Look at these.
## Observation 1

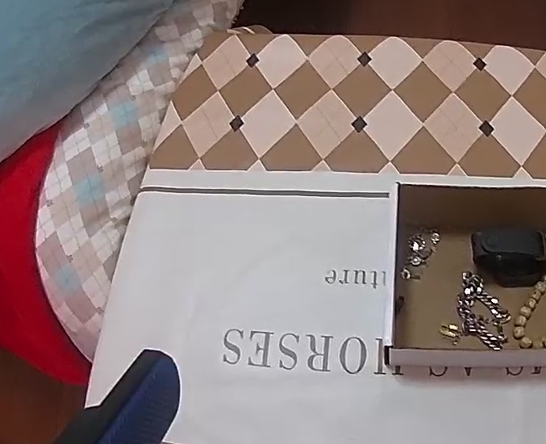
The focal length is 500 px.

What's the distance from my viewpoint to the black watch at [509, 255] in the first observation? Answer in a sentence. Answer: The distance between the lens and the black watch at [509, 255] in the first observation is 32.1 centimetres.
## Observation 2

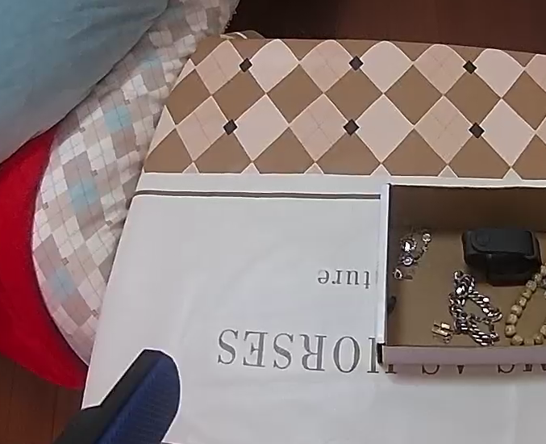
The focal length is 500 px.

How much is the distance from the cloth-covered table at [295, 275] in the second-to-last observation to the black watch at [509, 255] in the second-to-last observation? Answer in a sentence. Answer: Measured in 3D, the distance from the cloth-covered table at [295, 275] in the second-to-last observation to the black watch at [509, 255] in the second-to-last observation is 17.0 centimetres.
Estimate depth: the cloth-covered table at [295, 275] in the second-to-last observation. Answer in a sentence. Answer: As far as I can tell, the cloth-covered table at [295, 275] in the second-to-last observation is 40.3 centimetres from the camera.
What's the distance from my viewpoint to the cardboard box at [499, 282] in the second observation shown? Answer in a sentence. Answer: As far as I can tell, the cardboard box at [499, 282] in the second observation shown is 36.5 centimetres from the camera.
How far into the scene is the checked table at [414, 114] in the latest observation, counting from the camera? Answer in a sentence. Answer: The camera sees the checked table at [414, 114] in the latest observation at a depth of 45.5 centimetres.
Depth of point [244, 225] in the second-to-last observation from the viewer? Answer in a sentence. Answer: The depth of point [244, 225] in the second-to-last observation is 43.2 centimetres.
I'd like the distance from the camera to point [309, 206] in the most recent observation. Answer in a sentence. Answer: Measured from the camera, point [309, 206] in the most recent observation is 43.3 centimetres away.
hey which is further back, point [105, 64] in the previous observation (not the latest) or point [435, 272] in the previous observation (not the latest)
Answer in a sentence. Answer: Between point [105, 64] in the previous observation (not the latest) and point [435, 272] in the previous observation (not the latest), the greater distance from the camera belongs to point [105, 64] in the previous observation (not the latest).
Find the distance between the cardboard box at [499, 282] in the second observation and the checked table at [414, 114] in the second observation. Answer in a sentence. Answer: The distance from the cardboard box at [499, 282] in the second observation to the checked table at [414, 114] in the second observation is 18.4 centimetres.
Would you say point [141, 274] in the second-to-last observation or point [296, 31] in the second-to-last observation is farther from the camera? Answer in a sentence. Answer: Of point [141, 274] in the second-to-last observation and point [296, 31] in the second-to-last observation, the camera is farther from point [296, 31] in the second-to-last observation.
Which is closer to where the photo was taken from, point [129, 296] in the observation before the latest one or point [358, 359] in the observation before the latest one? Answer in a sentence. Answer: Point [129, 296] in the observation before the latest one and point [358, 359] in the observation before the latest one differ in depth, and the closer of them is point [358, 359] in the observation before the latest one.
